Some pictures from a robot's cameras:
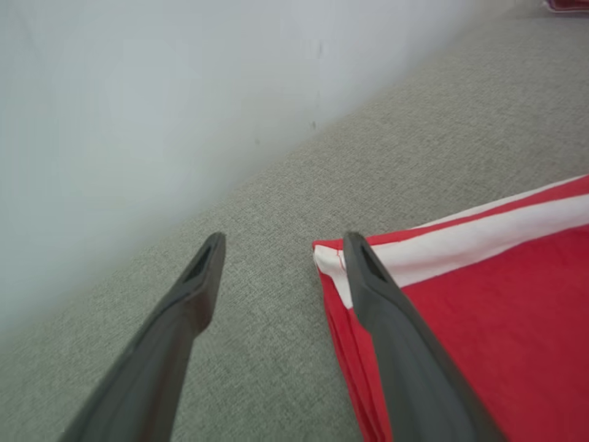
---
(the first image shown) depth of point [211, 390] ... 11.7 cm
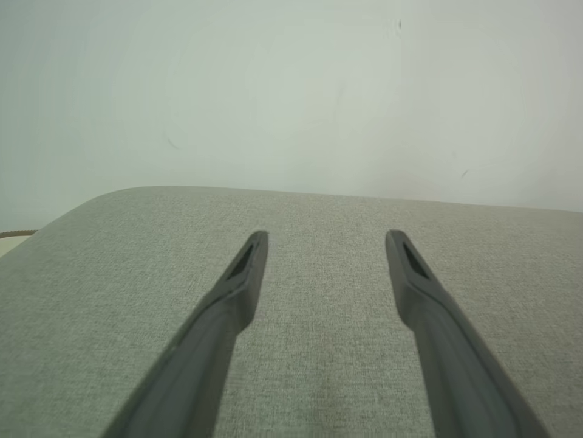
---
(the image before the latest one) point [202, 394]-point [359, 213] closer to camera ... point [202, 394]
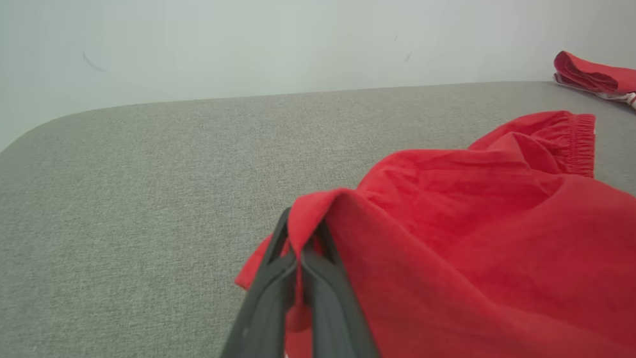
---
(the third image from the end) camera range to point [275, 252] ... 16.1 cm
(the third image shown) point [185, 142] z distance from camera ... 30.0 cm
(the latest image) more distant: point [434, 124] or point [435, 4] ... point [435, 4]
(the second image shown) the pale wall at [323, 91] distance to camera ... 48.9 cm
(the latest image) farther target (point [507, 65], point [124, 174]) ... point [507, 65]
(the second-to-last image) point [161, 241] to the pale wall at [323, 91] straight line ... 35.2 cm
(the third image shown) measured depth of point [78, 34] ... 45.3 cm
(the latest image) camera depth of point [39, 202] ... 23.5 cm
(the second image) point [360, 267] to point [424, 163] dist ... 36.5 cm
